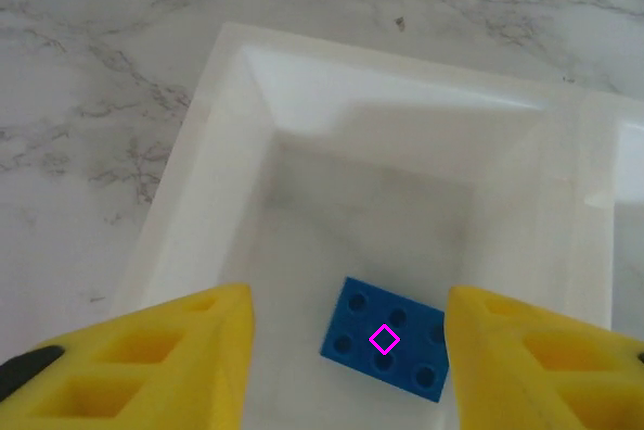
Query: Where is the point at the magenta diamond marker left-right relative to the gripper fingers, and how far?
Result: 13 mm right
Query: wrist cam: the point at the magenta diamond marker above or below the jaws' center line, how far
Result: 61 mm down
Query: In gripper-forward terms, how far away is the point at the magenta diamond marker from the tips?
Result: 41 mm
